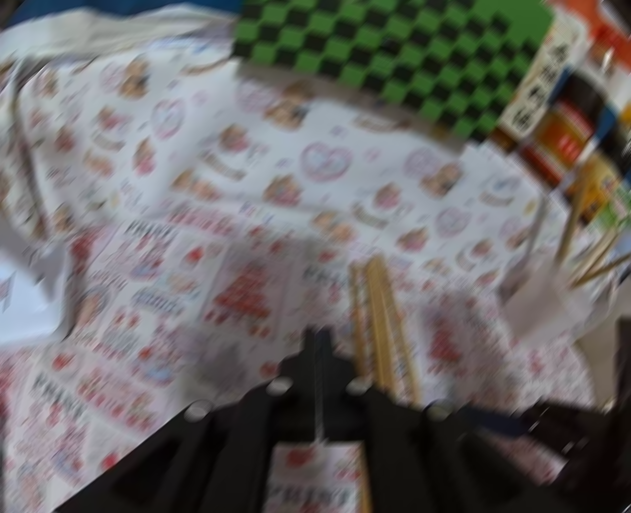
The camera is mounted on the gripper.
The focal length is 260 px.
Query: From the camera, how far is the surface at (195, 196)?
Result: 21 centimetres
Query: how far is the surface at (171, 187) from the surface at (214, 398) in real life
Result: 17 centimetres
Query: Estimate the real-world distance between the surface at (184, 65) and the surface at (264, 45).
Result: 7 centimetres
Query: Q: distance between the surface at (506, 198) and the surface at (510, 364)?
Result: 18 centimetres
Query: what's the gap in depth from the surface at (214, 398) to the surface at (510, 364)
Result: 8 centimetres
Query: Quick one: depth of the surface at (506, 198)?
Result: 19 centimetres
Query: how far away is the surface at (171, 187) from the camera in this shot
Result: 20 centimetres
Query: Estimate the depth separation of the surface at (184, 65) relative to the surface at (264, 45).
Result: 2 centimetres
